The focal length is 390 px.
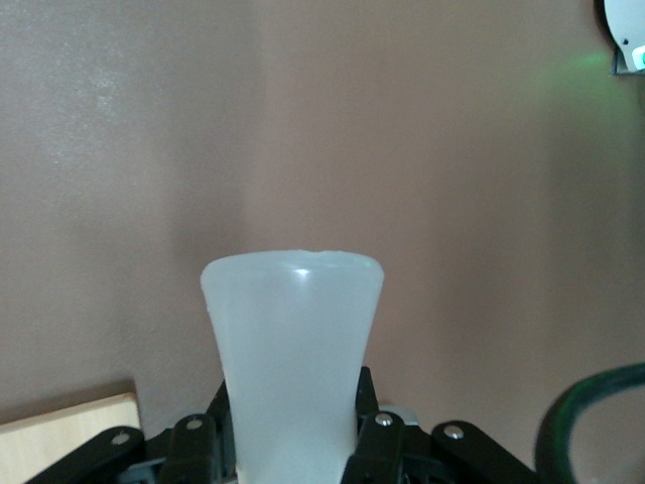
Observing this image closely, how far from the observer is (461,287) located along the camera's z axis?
1.416 ft

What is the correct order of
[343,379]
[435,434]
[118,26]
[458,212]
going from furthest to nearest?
[458,212]
[118,26]
[343,379]
[435,434]

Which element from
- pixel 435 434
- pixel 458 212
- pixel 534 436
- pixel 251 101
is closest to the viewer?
pixel 435 434

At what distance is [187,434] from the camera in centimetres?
11.1

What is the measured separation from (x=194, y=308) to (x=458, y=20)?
372mm

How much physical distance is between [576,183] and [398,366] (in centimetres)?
34.0

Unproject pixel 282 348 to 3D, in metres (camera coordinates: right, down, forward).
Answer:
(-0.013, 0.033, 0.123)

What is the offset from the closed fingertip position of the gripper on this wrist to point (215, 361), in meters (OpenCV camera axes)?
(-0.080, 0.038, 0.157)

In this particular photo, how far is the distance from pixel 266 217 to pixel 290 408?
21.9cm

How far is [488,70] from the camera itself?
0.413 metres

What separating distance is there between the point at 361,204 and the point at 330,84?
0.109m

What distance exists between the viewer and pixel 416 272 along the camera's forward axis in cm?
40.1

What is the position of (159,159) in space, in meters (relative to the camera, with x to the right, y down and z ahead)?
(-0.121, -0.061, 0.284)

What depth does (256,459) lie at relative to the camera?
12.4cm

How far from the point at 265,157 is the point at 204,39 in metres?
0.096

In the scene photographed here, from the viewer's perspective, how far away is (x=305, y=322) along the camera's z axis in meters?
0.124

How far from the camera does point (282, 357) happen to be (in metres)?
0.123

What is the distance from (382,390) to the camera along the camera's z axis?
400 millimetres

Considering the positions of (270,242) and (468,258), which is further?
(468,258)

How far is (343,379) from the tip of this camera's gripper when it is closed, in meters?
0.042

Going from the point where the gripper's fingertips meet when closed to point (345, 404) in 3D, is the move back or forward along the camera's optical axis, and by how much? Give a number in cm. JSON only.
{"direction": "back", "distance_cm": 3.5}

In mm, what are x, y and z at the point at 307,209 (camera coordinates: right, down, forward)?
(-15, -30, 340)

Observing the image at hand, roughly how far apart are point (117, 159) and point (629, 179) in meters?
0.650

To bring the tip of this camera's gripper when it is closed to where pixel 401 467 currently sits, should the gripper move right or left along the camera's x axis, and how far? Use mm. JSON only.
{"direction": "right", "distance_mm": 30}

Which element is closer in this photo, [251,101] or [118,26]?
[118,26]

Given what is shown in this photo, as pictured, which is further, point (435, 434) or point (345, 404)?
point (345, 404)

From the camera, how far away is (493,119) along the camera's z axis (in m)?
0.424
